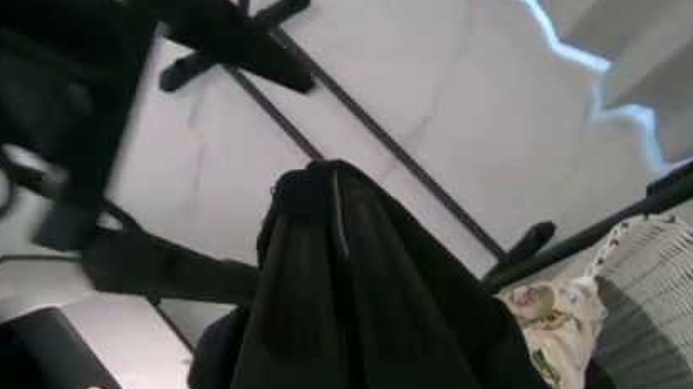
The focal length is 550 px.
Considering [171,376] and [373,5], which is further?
[373,5]

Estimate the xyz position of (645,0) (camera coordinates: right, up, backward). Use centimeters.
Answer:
(58.2, 38.2, -114.8)

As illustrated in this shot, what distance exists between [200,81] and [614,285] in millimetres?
816

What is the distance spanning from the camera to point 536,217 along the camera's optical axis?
117.2 cm

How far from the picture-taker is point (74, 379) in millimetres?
620

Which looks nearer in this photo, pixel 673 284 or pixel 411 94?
pixel 673 284

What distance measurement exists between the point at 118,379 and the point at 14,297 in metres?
0.165

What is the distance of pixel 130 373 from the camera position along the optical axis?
636 mm

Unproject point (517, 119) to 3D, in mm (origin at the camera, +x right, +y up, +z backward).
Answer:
(369, 163, -1250)

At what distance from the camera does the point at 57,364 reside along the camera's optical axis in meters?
0.622

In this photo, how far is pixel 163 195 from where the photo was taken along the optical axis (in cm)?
98.6

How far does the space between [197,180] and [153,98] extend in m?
0.198

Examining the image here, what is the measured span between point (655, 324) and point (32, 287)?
2.679 feet

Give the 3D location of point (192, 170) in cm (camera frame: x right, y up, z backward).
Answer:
(-29.8, 4.7, -102.0)

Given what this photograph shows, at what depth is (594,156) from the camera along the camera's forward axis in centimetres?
126.0

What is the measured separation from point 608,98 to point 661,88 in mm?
104

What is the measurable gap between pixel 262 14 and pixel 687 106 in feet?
2.925

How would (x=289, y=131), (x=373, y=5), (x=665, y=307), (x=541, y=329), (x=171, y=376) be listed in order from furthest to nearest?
1. (x=373, y=5)
2. (x=289, y=131)
3. (x=665, y=307)
4. (x=171, y=376)
5. (x=541, y=329)

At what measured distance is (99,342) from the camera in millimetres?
638

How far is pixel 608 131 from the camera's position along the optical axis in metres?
1.292

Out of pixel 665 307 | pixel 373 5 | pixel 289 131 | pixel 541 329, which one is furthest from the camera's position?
pixel 373 5

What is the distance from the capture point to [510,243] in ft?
3.715

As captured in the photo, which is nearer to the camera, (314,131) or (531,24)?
(314,131)
